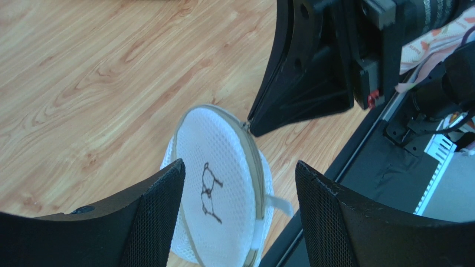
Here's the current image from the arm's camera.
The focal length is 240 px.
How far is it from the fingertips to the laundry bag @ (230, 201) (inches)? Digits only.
2.2
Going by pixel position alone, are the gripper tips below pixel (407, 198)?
no
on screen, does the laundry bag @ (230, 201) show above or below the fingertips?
below
